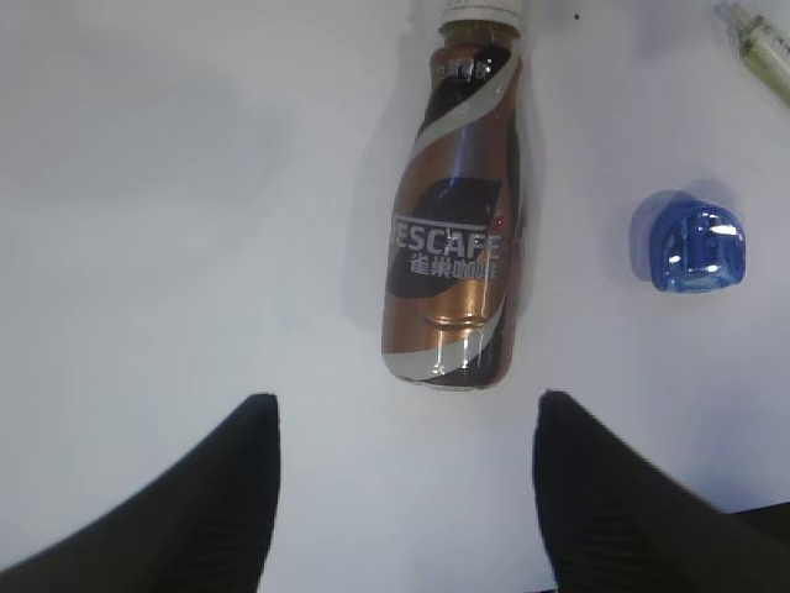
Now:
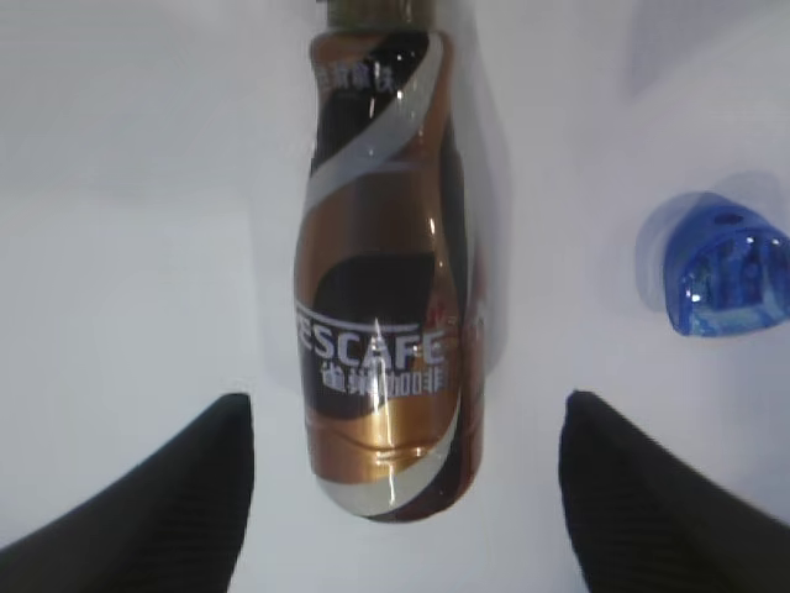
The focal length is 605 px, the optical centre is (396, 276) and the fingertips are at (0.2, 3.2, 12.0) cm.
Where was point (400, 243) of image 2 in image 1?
[479, 172]
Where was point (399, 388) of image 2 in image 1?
[466, 272]
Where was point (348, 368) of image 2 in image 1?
[433, 256]
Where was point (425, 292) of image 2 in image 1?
[492, 206]
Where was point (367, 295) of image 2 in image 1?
[453, 203]
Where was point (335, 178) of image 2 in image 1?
[438, 132]
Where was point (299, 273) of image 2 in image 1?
[401, 199]
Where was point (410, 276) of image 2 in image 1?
[484, 194]
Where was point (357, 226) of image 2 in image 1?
[452, 159]
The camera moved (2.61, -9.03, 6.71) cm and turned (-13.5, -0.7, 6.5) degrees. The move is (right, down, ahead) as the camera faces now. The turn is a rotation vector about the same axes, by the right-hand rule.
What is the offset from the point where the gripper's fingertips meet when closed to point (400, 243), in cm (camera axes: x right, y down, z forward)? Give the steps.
Match in image 1: (479, 172)
Lens distortion: small
With the camera's turn undone = (479, 172) rotated by (13.5, 0.7, -6.5) degrees = (471, 6)
Shift in y = 6 - 243 = -237 px
Pixels from centre = 6 - 276 = -270 px
Depth = (focal length * move down - pixels from centre * move ahead) / shift = (605 * (-9.03) - (-270) * 6.71) / (-237) = (-5463.15 - (-1811.7)) / (-237) = -3651.45 / (-237) = 15.4 cm
Right of the camera = (x - centre x) * depth / focal length = (400 - 396) * 15.4 / 605 = 0.1 cm
Down from the camera = (y - centre y) * depth / focal length = (243 - 276) * 15.4 / 605 = -0.8 cm
From the fingertips = (right, down, depth) - fingertips = (0.1, -0.8, 15.4) - (0.2, 3.2, 12.0) = (-0.1, -4.0, 3.4) cm
Would the fingertips close on that exact spot? no
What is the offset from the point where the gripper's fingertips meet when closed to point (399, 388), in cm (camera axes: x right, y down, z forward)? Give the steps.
Match in image 1: (466, 272)
Lens distortion: small
With the camera's turn undone = (466, 272) rotated by (13.5, 0.7, -6.5) degrees = (467, 118)
Shift in y = 118 - 388 = -270 px
Pixels from centre = 118 - 276 = -158 px
Depth = (focal length * move down - pixels from centre * move ahead) / shift = (605 * (-9.03) - (-158) * 6.71) / (-270) = (-5463.15 - (-1060.18)) / (-270) = -4402.97 / (-270) = 16.3 cm
Right of the camera = (x - centre x) * depth / focal length = (399 - 396) * 16.3 / 605 = 0.1 cm
Down from the camera = (y - centre y) * depth / focal length = (388 - 276) * 16.3 / 605 = 3.0 cm
From the fingertips = (right, down, depth) - fingertips = (0.1, 3.0, 16.3) - (0.2, 3.2, 12.0) = (-0.1, -0.2, 4.3) cm
Would the fingertips close on that exact spot? no
